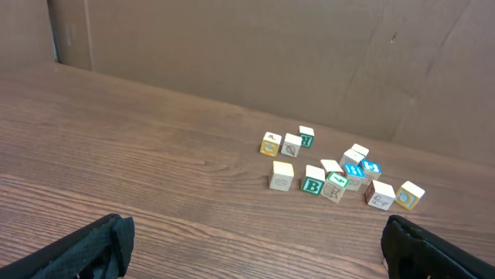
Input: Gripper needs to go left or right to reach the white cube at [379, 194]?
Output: Right.
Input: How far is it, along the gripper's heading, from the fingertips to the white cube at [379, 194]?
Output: Approx. 23.5 cm.
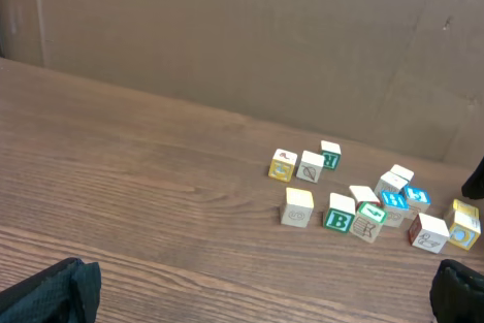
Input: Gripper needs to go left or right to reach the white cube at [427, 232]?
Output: Right.
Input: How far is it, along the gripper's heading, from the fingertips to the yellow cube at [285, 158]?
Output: Approx. 33.7 cm.
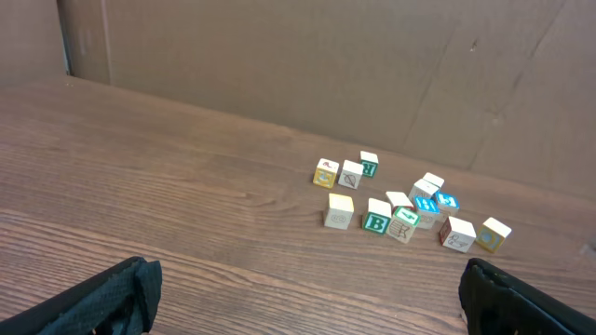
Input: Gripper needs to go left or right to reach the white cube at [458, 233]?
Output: Right.
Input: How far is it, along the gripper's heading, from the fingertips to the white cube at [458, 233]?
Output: Approx. 23.4 cm.
